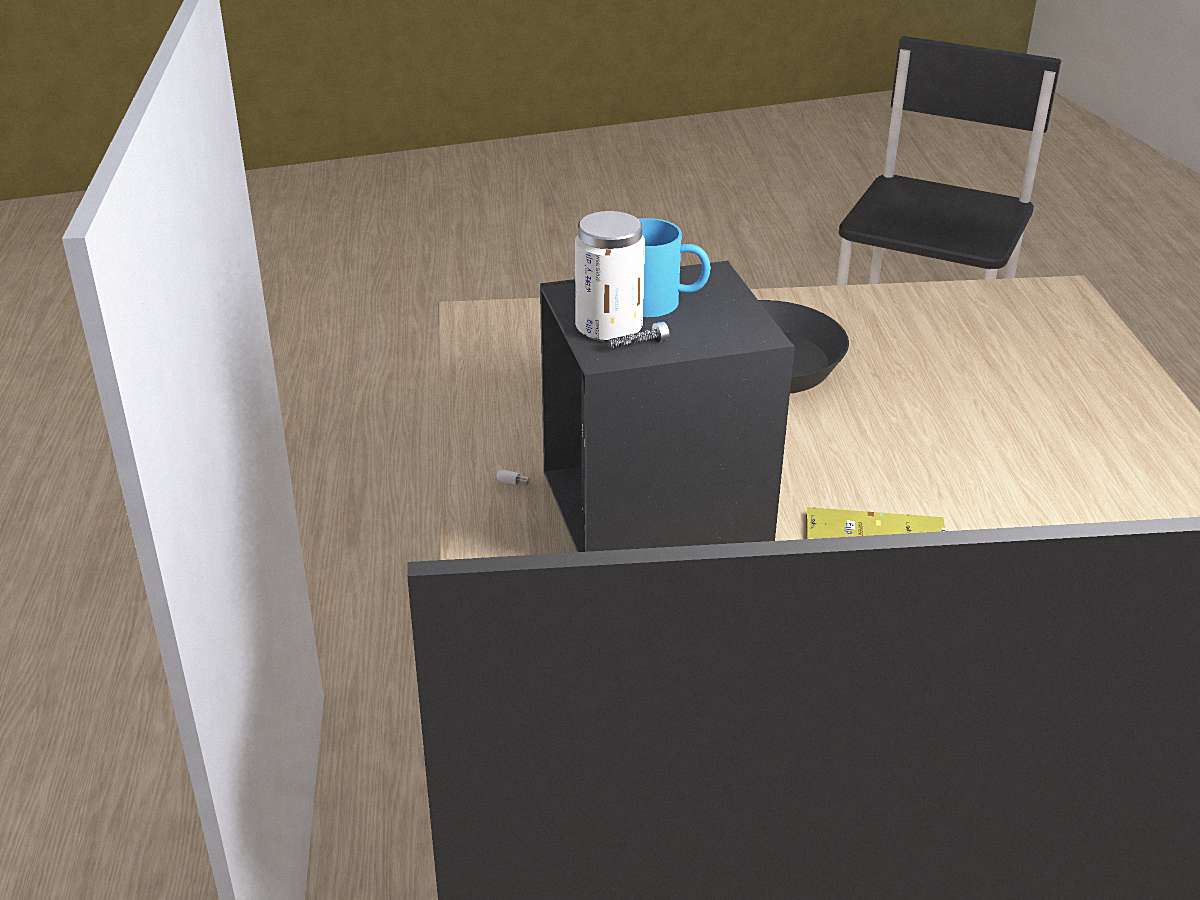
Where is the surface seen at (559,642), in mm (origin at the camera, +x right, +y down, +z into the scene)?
(-38, 179, 1264)

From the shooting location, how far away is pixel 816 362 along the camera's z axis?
6.964 ft

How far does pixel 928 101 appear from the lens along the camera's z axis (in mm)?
3689

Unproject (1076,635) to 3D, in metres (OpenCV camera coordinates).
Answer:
(0.464, 0.181, 1.326)

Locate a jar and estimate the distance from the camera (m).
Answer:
(609, 275), 1.540 m

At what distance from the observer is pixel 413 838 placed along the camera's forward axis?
2.491 metres

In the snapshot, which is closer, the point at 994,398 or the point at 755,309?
the point at 755,309

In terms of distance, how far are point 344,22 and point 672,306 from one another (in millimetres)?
3584

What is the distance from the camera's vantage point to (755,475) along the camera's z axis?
1.684m

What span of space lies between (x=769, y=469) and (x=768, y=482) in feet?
0.065

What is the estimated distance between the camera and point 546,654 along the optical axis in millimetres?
1271

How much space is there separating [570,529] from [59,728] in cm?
147.2

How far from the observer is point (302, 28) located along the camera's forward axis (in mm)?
4788

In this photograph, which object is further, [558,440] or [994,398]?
[994,398]

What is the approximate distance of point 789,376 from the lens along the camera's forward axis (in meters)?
1.612

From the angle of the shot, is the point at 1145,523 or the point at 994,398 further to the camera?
the point at 994,398

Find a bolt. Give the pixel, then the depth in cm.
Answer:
[653, 333], 158.5 cm

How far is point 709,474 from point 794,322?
60.7 cm

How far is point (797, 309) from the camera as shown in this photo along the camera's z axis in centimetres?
219.1
